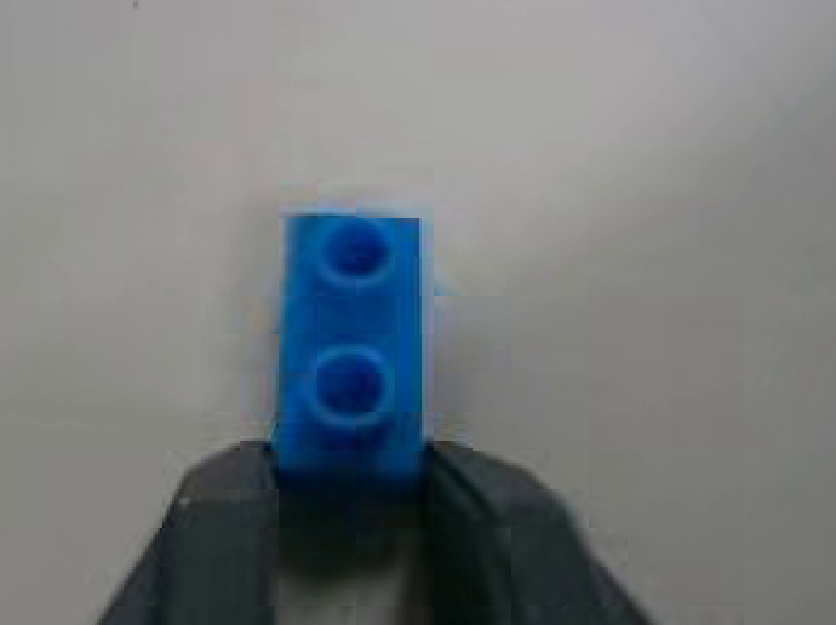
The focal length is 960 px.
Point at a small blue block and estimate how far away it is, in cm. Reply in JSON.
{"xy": [352, 352], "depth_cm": 9.0}
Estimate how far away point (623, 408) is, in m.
0.097
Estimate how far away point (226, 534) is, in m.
0.073
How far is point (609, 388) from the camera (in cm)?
9.8
